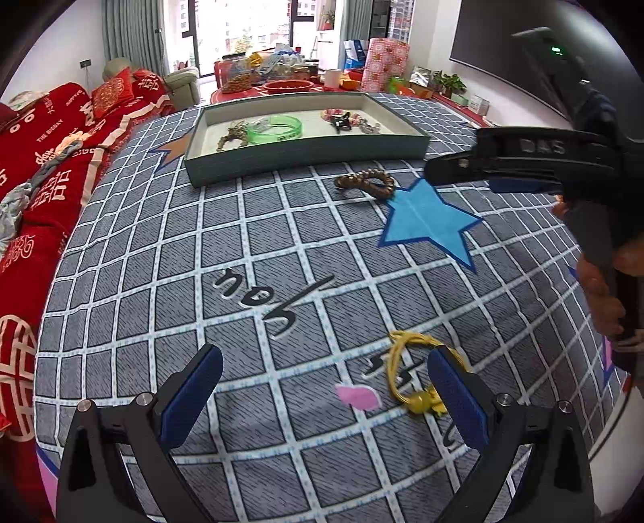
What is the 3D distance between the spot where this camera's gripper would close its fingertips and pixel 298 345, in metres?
0.020

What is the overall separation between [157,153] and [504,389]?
493mm

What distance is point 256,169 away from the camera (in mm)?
234

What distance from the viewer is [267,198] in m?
0.217

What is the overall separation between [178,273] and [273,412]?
0.122m

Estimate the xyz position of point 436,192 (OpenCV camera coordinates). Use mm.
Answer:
(123, -91, 243)

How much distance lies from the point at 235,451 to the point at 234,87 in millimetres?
1312

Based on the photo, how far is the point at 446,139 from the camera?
13.83 inches

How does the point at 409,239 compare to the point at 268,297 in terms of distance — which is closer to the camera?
the point at 268,297

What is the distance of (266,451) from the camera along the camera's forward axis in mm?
104

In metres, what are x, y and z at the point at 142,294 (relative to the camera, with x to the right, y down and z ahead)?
(-0.140, 0.014, 0.153)

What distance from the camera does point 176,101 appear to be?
1.604 m

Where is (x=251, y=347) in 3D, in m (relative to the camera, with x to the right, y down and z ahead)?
(-0.044, 0.043, 0.139)

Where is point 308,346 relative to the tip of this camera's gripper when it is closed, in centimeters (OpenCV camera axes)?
(-0.9, 0.7, 1.1)

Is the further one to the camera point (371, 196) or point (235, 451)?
point (371, 196)

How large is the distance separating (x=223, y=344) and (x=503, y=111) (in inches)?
95.30

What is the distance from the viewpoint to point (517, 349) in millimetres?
142

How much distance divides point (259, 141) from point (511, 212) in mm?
332

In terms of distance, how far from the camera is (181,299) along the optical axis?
0.504ft

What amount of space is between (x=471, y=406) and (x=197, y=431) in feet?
0.442

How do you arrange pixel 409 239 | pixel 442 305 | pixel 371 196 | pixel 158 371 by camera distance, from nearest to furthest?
pixel 158 371, pixel 442 305, pixel 409 239, pixel 371 196

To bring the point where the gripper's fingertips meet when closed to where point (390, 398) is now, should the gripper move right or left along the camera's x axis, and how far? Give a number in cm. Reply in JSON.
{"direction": "right", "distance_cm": 3.7}

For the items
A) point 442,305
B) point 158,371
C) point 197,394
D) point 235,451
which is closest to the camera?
point 197,394

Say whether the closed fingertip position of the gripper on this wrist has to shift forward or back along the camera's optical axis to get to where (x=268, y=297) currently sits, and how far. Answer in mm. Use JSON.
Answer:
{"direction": "forward", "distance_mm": 29}

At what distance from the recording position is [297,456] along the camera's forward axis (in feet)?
0.341

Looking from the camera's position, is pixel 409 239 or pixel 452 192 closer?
pixel 409 239

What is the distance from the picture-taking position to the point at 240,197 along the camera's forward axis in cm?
21.8
